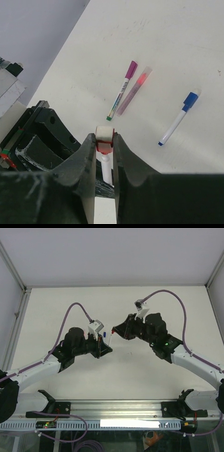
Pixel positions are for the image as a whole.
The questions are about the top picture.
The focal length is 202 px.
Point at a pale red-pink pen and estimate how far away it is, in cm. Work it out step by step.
Position in the image: (133, 91)
Edges: (117, 115), (149, 68)
Apparent span = √((149 − 117)² + (115 − 68)²) = 57 px
Actual span ≈ 11.6 cm
Depth = focal length × actual span / apparent span = 202 × 11.6 / 57 = 41.1 cm
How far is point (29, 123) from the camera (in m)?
0.190
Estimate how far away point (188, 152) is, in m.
0.319
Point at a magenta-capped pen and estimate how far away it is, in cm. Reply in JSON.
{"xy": [120, 93], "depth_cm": 43.1}
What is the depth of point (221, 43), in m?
0.345
